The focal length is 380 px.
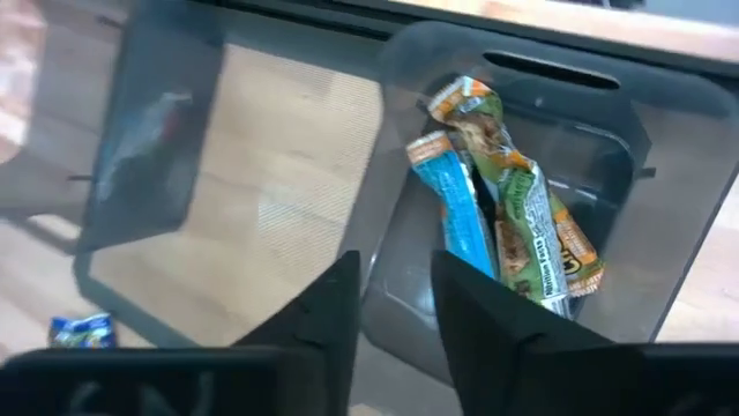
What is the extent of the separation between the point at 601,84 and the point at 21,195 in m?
0.403

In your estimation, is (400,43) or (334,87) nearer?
(400,43)

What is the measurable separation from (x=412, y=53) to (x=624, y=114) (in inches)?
4.62

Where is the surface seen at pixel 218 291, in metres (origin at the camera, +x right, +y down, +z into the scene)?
(-0.121, 0.071, 0.307)

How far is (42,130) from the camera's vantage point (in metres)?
0.385

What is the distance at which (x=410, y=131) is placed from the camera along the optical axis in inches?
9.48

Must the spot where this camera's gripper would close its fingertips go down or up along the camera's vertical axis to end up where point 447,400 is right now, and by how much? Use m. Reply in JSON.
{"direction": "down", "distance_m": 0.107}

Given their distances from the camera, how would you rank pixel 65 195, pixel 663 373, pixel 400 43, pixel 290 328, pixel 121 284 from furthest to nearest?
pixel 121 284, pixel 65 195, pixel 400 43, pixel 290 328, pixel 663 373

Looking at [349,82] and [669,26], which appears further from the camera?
[349,82]

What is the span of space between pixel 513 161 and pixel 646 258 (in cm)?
8.4

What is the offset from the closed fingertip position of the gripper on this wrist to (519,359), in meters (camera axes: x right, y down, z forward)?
(0.014, 0.006, -0.049)

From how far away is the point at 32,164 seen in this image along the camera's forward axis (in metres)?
0.310

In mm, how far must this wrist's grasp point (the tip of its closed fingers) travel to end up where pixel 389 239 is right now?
141

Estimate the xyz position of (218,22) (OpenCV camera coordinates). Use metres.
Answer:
(-0.118, -0.145, 0.298)

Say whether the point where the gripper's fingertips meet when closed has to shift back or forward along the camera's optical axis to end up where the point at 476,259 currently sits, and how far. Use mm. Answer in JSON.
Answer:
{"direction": "forward", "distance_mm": 93}

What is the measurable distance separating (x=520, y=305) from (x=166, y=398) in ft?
0.200

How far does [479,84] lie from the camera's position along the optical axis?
0.657ft

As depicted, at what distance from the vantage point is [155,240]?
33.2 centimetres

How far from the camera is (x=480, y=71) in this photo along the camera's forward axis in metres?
0.185

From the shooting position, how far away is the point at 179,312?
1.058ft

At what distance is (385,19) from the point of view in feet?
0.771

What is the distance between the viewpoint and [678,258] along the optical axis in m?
0.185

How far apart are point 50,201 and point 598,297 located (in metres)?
0.404

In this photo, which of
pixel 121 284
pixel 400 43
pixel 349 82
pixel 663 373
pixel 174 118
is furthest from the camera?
pixel 121 284

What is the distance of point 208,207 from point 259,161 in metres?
0.062

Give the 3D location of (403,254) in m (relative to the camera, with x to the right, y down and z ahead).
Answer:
(0.024, 0.032, 0.247)
